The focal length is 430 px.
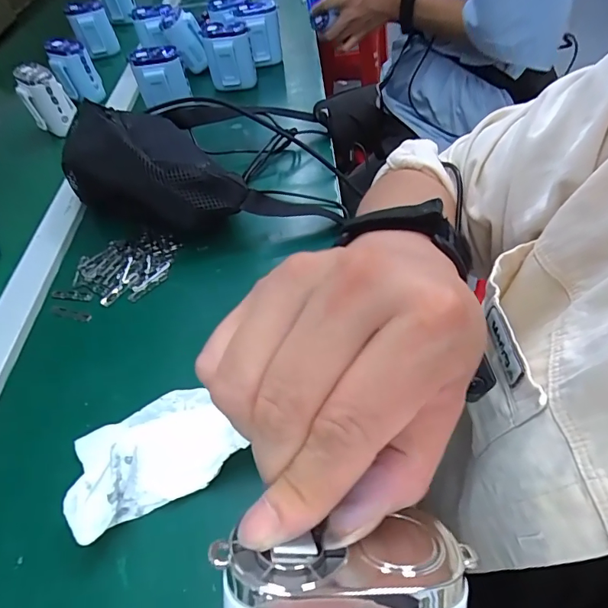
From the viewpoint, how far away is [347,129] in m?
0.811

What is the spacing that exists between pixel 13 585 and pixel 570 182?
0.389m

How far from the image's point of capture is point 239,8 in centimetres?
64.8

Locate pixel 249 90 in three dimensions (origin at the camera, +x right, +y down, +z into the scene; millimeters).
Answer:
(-86, -334, 670)

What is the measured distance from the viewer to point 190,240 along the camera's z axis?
43.4 centimetres

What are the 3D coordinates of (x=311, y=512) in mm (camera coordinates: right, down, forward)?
(2, 57, 116)

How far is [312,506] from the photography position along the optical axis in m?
0.116

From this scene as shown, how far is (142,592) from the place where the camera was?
248mm

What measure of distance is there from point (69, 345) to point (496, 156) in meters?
0.363

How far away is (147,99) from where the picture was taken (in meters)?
0.615

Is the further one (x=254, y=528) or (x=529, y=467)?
(x=529, y=467)

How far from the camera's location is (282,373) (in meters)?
0.120

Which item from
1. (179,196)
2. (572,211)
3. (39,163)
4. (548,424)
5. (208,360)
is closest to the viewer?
(208,360)

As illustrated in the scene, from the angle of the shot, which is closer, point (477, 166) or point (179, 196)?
point (477, 166)

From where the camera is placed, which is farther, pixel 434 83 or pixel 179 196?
pixel 434 83

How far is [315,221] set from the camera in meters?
0.423

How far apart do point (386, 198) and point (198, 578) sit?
0.919 feet

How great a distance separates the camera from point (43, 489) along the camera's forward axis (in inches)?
11.40

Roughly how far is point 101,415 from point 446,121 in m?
0.725

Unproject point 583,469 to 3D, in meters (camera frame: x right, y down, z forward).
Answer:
(0.113, 0.067, 0.174)

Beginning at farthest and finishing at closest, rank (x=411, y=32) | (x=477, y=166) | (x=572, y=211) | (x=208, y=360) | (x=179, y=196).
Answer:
(x=411, y=32), (x=179, y=196), (x=477, y=166), (x=572, y=211), (x=208, y=360)

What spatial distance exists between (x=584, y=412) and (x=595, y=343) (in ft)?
0.095
